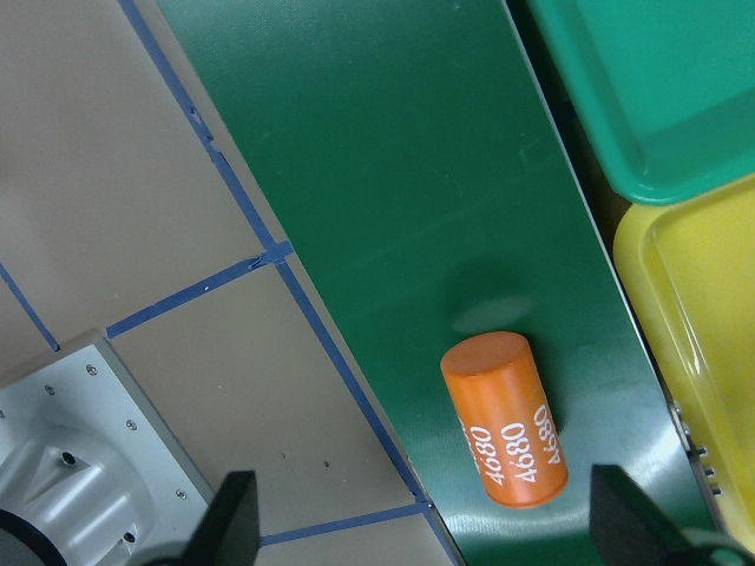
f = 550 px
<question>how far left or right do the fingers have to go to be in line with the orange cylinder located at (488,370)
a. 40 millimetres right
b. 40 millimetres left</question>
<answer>a</answer>
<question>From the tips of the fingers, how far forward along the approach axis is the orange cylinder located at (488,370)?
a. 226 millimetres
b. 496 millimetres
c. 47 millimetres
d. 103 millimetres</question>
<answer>d</answer>
